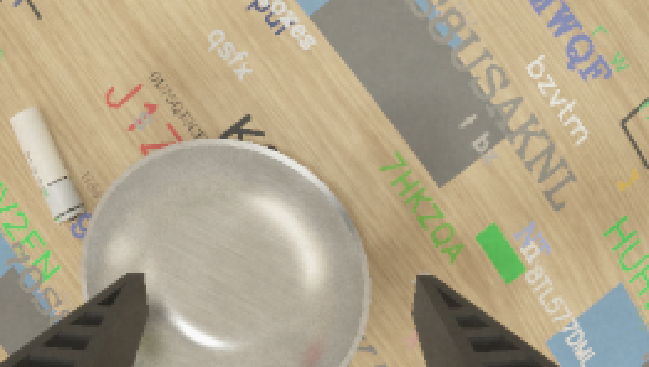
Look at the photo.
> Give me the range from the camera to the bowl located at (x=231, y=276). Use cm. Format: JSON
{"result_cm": 29.0}
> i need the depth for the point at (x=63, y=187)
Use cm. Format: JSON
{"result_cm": 27.8}
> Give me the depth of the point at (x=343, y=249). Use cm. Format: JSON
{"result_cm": 26.8}
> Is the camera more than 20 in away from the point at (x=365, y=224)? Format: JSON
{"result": false}
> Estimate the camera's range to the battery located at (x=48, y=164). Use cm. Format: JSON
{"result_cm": 27.5}
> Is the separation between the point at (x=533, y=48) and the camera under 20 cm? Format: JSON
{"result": false}
